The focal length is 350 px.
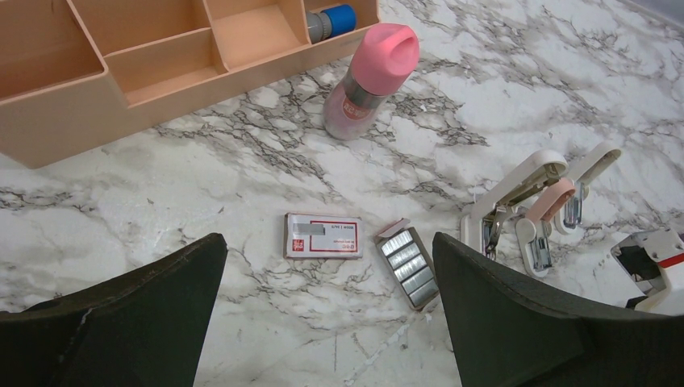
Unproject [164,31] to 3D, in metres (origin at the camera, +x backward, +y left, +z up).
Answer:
(-0.281, 0.146, 0.135)

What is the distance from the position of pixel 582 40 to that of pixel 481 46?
0.645ft

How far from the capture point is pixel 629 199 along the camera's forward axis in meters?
0.465

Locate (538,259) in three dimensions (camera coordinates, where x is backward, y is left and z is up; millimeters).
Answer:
(-377, -210, -67)

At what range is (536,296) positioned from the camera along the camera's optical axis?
8.0cm

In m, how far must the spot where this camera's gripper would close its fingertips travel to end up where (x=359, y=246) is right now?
0.167

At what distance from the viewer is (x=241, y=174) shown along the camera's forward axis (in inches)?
12.25

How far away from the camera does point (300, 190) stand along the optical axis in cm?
32.5

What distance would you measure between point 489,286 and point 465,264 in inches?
0.69

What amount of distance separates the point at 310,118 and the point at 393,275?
6.80 inches

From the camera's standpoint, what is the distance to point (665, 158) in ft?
1.673

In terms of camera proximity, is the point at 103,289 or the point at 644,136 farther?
the point at 644,136

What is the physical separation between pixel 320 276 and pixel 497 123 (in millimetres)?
282

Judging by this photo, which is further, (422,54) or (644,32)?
(644,32)

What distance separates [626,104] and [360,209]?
46.1cm

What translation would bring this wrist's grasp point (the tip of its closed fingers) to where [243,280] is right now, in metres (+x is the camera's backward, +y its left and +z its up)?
(-0.143, 0.078, -0.050)

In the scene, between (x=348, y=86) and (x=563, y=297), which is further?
(x=348, y=86)

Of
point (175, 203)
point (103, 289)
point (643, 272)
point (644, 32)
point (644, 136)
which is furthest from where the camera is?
point (644, 32)

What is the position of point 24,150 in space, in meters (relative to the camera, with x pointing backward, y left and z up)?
(-0.236, 0.220, 0.032)

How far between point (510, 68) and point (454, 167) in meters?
0.176

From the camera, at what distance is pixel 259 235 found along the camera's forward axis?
30.4 cm

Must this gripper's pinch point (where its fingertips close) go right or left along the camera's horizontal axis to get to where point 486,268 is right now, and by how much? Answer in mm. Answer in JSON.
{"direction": "right", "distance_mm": 49}

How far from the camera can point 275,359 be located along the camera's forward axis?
0.286 metres

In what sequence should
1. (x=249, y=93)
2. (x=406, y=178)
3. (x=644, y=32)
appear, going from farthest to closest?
(x=644, y=32), (x=406, y=178), (x=249, y=93)

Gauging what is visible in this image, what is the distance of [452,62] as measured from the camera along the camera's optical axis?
42.1 cm

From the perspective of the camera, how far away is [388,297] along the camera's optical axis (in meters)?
0.328

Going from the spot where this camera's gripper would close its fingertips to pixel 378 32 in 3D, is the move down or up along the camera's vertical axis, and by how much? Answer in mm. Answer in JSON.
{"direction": "up", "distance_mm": 130}
